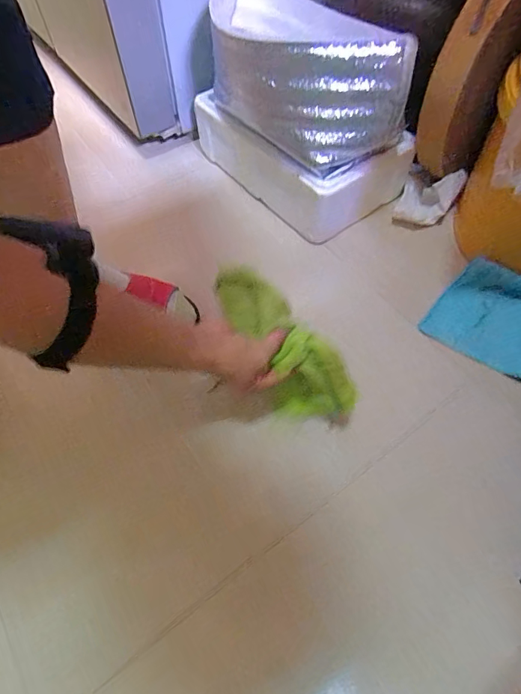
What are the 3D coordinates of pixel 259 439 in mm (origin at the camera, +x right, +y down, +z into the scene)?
(-2, 130, 581)

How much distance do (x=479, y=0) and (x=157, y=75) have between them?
46.9cm

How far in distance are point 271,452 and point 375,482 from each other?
0.461ft

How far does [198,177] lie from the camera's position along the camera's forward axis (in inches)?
30.70

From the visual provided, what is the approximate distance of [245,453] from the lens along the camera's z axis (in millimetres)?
577

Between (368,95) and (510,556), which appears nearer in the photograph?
(510,556)

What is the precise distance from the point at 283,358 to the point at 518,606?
0.352m

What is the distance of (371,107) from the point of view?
524 mm

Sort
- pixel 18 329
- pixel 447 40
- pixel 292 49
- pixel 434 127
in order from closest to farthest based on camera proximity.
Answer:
pixel 18 329, pixel 292 49, pixel 447 40, pixel 434 127

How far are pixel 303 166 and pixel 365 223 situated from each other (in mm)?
177

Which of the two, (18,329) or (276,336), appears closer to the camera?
(18,329)

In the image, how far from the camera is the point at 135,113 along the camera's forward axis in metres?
0.695

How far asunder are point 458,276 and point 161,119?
22.32 inches

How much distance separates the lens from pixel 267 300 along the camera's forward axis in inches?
18.28

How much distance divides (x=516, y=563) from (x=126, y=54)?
0.854 metres

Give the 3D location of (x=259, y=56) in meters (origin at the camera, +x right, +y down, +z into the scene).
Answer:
(-0.002, -0.372, 0.528)

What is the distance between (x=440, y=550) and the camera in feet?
1.575

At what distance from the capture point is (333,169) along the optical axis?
1.926ft

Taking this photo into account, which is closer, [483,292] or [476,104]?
[476,104]

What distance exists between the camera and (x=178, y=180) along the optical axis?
2.586ft

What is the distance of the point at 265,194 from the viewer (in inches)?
28.21

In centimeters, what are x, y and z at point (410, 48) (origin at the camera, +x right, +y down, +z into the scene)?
(17.9, -35.7, 49.5)

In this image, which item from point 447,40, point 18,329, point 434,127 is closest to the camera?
point 18,329
